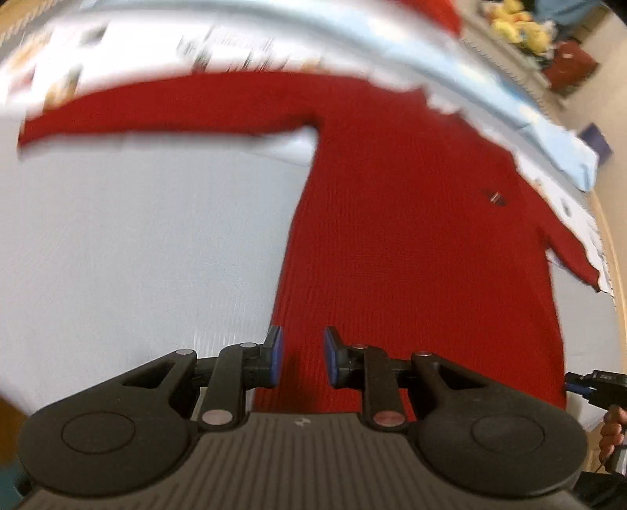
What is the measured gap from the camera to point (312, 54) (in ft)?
1.31

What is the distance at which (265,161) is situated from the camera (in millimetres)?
287

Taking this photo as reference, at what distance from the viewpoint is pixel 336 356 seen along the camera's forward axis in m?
0.10

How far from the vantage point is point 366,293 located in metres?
0.25

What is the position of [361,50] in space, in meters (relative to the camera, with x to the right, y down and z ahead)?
(0.112, -0.420, 0.464)

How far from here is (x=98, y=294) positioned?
193mm

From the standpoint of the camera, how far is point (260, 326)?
22.8 cm

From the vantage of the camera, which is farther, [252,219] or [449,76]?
[449,76]

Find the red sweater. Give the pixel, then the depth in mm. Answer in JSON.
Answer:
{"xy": [411, 235], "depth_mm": 300}

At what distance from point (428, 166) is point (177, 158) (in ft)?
1.03

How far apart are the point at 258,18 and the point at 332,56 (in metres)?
0.17

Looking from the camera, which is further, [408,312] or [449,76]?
[449,76]

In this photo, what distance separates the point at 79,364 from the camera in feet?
0.55

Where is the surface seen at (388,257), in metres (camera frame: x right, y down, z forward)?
(0.081, -0.005, 0.277)

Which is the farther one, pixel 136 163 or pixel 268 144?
pixel 268 144

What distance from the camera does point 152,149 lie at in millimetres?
251

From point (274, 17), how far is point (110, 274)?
21.66 inches

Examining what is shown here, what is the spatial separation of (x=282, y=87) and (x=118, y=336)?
0.34 metres
